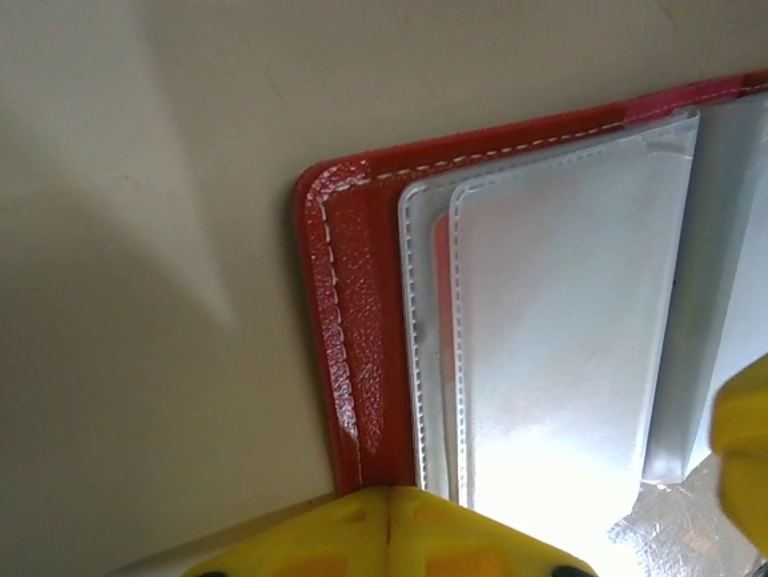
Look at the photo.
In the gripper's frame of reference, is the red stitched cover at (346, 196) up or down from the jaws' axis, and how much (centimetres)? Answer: up 5.7
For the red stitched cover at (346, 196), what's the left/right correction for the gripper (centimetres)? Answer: left 0.6
